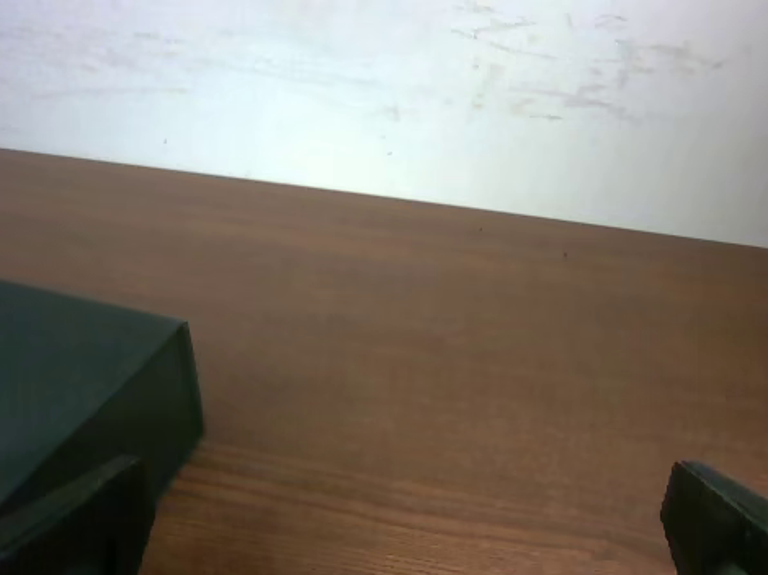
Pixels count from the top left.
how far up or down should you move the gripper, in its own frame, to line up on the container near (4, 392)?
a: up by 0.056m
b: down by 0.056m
b
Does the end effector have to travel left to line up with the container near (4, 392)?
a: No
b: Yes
b
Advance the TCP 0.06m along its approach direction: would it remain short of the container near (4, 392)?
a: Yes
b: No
a
